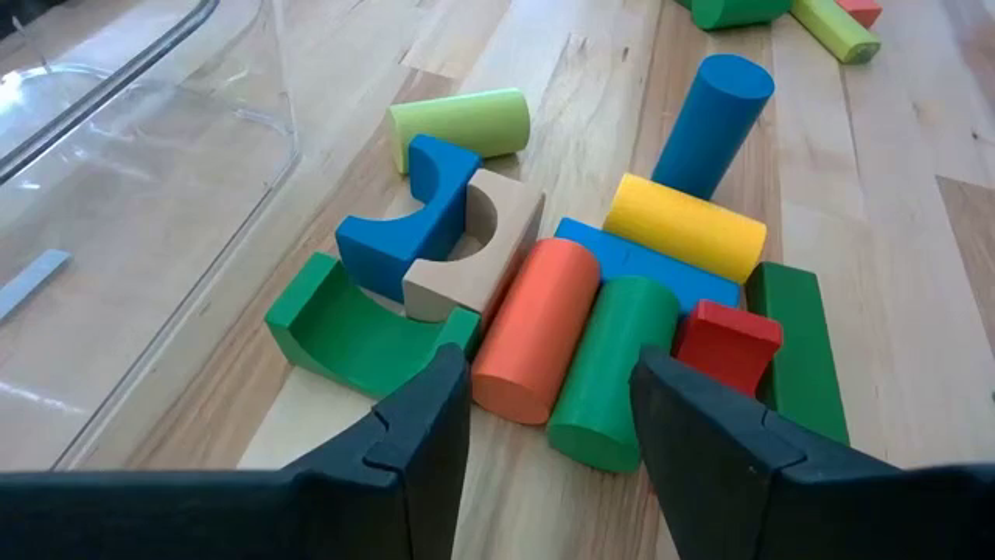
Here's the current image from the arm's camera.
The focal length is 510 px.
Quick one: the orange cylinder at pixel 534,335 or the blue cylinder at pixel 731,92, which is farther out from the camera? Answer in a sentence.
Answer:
When the blue cylinder at pixel 731,92 and the orange cylinder at pixel 534,335 are compared by camera distance, the farther is the blue cylinder.
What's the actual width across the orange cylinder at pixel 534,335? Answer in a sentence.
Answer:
Width-wise, the orange cylinder at pixel 534,335 comes in at 2.7 centimeters.
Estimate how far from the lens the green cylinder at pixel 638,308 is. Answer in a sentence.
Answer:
The camera is separated from the green cylinder at pixel 638,308 by 16.5 centimeters.
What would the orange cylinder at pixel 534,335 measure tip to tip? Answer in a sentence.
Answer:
The longest visible dimension of the orange cylinder at pixel 534,335 is 6.3 centimeters.
